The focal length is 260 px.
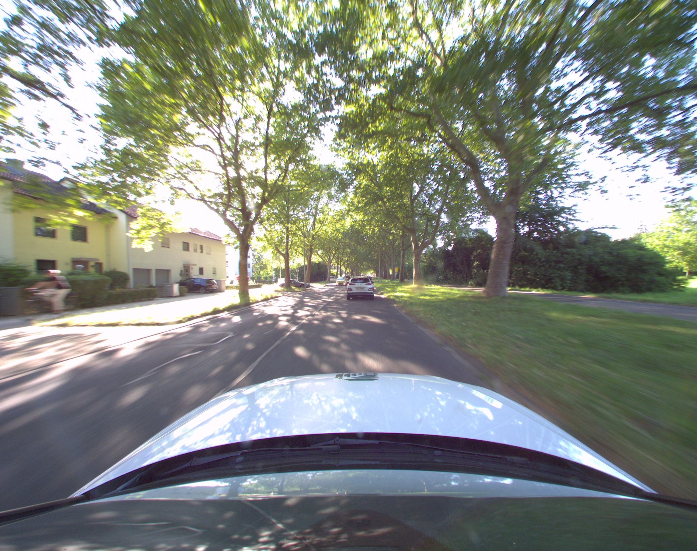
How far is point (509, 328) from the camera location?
5935 mm

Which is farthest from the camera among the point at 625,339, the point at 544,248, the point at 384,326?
the point at 544,248

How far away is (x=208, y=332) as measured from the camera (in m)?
7.41

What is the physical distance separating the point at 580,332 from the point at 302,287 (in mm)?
27571

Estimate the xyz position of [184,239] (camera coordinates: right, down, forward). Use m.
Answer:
(-19.06, -3.80, 29.49)

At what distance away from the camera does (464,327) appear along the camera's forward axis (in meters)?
6.32

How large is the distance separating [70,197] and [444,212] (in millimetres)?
17457

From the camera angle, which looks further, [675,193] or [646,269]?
[646,269]

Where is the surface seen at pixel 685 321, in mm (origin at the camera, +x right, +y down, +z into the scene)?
(7300, 1032, 5731)

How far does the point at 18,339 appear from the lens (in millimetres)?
6506

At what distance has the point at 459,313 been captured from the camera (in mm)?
8728

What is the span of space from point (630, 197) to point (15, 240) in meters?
33.1

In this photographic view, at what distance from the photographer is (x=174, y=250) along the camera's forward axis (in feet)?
90.9

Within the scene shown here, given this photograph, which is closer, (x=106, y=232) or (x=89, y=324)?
(x=89, y=324)

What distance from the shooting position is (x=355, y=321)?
877cm

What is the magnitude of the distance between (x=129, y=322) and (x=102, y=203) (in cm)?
395

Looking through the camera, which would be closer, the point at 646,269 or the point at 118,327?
the point at 118,327

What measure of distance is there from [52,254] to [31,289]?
8.88m

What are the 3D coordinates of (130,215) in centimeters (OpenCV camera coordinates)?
(-1864, -484, 2175)

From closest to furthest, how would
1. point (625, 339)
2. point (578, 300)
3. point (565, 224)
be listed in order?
point (625, 339)
point (578, 300)
point (565, 224)

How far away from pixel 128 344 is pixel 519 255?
23.8 metres

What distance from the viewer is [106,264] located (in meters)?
21.6

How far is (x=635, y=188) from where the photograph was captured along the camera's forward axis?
13172 mm
